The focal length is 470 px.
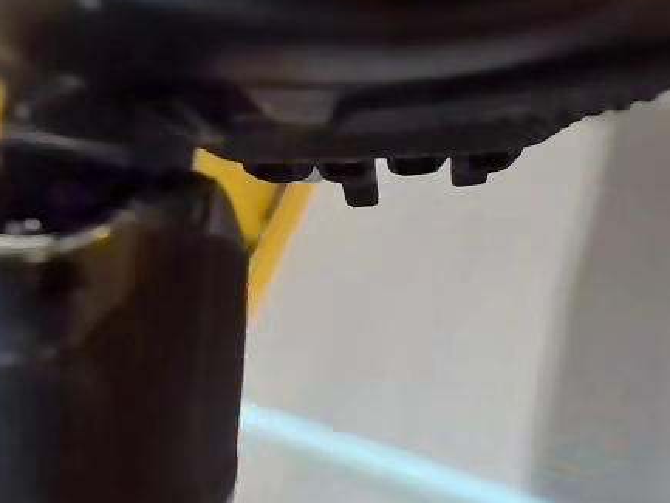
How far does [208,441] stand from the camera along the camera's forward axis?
0.098 metres

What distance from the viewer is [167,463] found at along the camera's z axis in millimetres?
66

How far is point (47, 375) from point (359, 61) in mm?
42

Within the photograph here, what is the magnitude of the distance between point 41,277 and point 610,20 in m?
0.065

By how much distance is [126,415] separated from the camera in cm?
4.7

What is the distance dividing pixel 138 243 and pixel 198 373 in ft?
0.102

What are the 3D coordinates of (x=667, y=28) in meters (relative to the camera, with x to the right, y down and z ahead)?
(0.042, -0.028, 0.059)

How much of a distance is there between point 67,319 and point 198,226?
1.07 inches

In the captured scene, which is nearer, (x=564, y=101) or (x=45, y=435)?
(x=45, y=435)

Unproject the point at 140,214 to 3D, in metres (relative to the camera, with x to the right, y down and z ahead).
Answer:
(-0.021, -0.004, 0.049)

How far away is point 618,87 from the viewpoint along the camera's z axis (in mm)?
62

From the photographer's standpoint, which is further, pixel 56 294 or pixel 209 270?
pixel 209 270

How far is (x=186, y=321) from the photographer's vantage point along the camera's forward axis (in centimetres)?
6.4

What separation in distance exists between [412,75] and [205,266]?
0.039 metres

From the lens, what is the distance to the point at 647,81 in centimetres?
6.5

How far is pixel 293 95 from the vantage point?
0.172ft

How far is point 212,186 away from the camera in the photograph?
0.227 ft

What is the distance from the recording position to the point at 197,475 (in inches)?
4.08

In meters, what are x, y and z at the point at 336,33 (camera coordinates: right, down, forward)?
(0.000, -0.022, 0.049)

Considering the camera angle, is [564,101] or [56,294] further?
[564,101]
